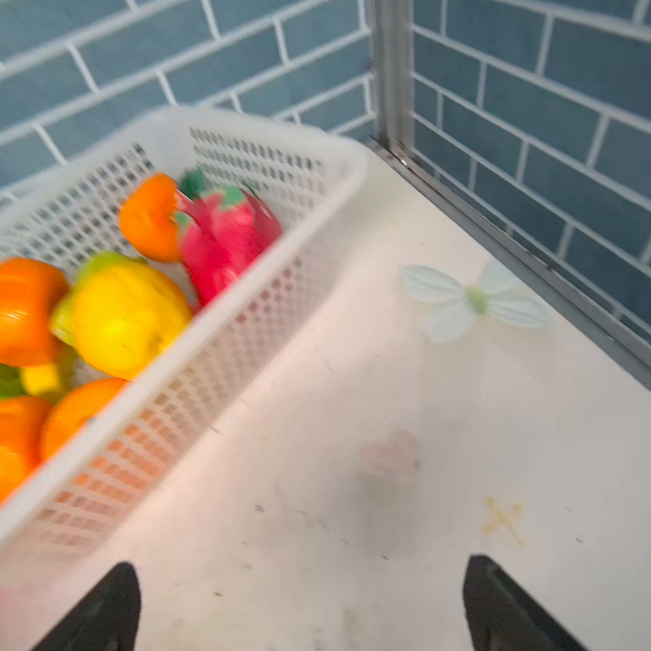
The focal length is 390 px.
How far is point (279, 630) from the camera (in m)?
0.213
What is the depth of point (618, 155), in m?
0.271
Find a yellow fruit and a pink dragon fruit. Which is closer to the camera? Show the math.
Yellow fruit: at (132, 313), depth: about 24.7 cm
Pink dragon fruit: at (226, 223), depth: about 28.1 cm
Depths: 24.7 < 28.1
Closer to the camera: yellow fruit
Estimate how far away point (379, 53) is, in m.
0.421
